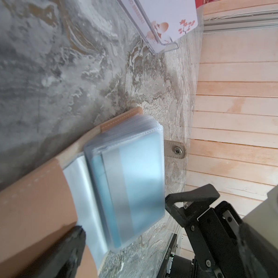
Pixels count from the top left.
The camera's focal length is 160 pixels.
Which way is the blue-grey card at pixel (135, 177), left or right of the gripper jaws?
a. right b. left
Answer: b
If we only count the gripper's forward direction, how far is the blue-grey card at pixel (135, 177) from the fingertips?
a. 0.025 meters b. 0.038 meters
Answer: b
